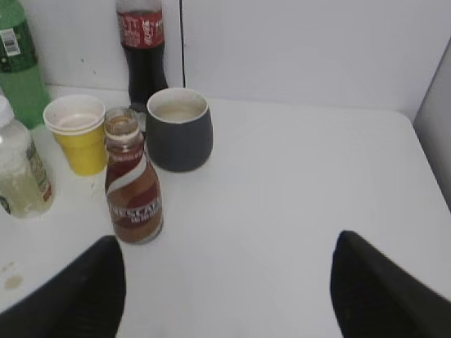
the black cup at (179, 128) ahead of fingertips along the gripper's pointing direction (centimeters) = 36.5
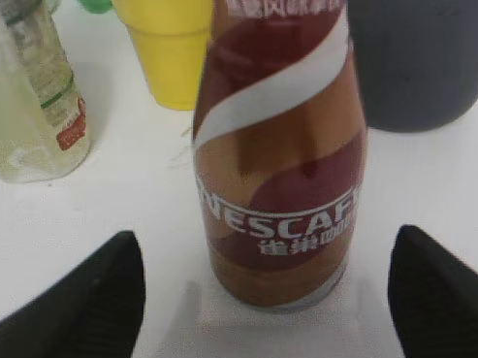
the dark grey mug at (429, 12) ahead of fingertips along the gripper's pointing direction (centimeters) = 10.8
